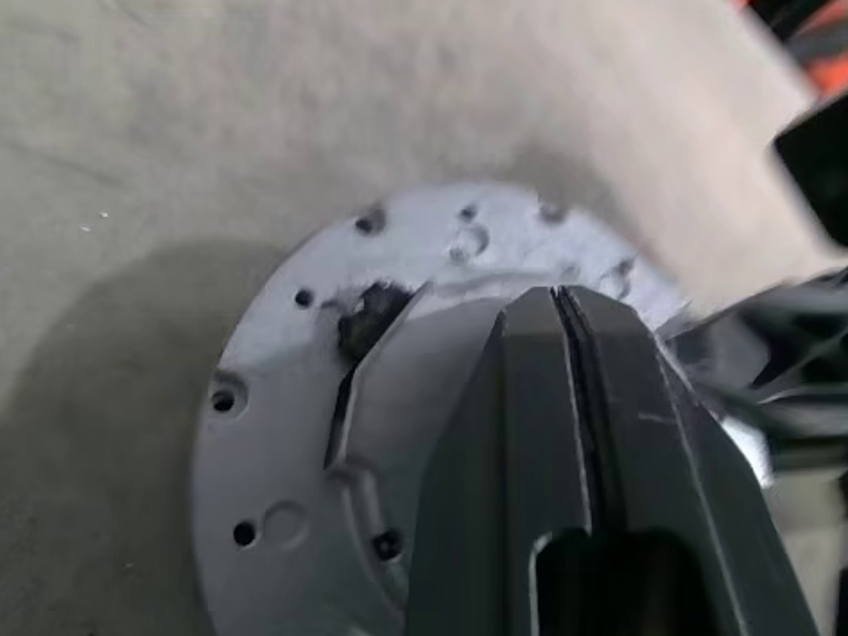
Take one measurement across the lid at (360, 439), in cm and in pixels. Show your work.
True span: about 8.6 cm
Opposite edges: (212, 621), (552, 204)
Span in pixels = sqrt((552 - 212)^2 + (621 - 204)^2) = 538 px
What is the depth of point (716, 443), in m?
0.07
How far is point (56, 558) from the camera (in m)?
0.09
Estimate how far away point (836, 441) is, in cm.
11.0
